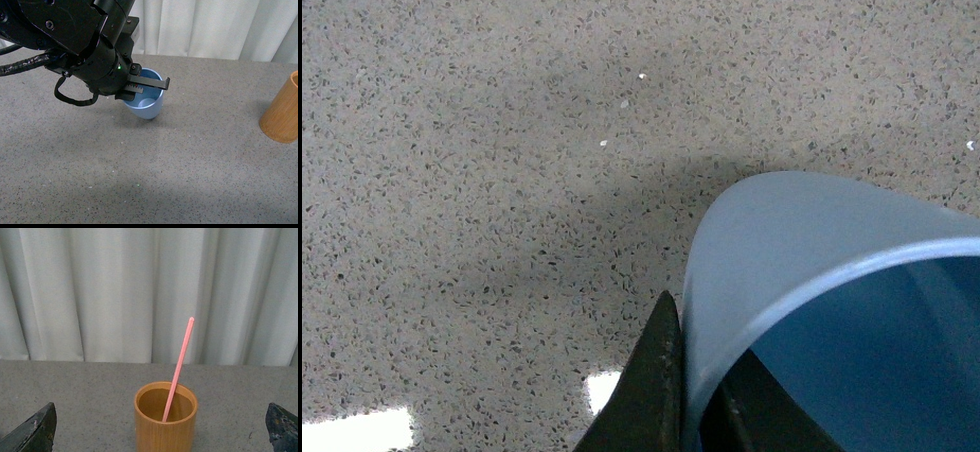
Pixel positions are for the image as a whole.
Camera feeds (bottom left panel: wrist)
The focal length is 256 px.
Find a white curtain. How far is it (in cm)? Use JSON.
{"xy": [122, 272], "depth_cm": 52.3}
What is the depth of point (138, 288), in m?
0.548
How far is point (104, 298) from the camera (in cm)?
57.9
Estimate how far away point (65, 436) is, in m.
0.446
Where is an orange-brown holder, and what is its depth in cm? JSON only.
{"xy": [165, 442], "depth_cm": 31.8}
